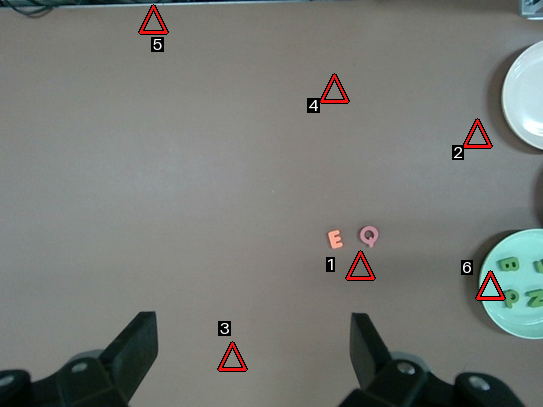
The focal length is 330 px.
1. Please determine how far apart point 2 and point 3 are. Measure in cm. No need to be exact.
62
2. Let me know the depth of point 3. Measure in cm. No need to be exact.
62
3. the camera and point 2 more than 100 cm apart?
No
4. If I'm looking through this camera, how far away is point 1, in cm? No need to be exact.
61
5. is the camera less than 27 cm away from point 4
No
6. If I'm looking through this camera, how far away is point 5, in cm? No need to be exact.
60
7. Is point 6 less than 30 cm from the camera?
No
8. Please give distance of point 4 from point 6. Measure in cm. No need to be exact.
47
